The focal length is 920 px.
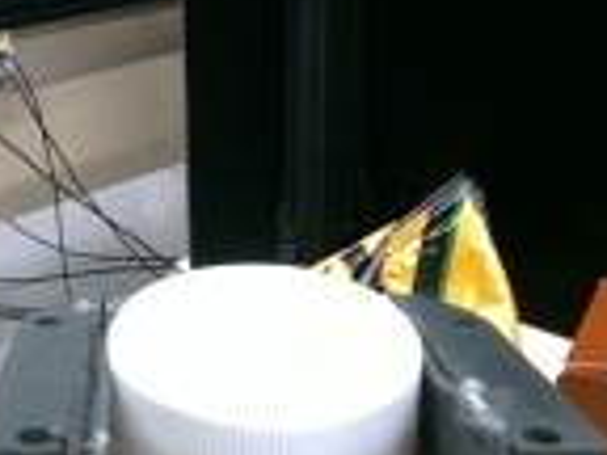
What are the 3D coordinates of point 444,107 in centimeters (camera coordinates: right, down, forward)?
(19.0, -16.4, 133.3)

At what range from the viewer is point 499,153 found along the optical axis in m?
1.30

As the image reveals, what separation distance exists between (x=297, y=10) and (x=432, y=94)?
224mm

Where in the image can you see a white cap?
(263, 355)

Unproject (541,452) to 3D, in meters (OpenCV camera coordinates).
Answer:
(0.018, 0.017, 0.073)

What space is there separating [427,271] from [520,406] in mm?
206

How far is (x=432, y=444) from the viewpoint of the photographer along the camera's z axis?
0.269 feet

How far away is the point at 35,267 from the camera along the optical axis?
208.1 cm

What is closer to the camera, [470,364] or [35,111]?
[470,364]

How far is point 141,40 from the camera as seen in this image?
5.518 feet

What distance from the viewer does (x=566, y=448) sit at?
7.3 centimetres

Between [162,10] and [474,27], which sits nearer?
[474,27]

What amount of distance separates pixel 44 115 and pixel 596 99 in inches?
34.83

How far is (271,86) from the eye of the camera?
138.9cm

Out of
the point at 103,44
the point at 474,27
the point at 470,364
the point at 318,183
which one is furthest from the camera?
the point at 103,44

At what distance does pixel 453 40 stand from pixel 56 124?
701mm

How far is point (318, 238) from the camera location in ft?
4.79

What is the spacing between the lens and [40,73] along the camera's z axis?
1538 mm
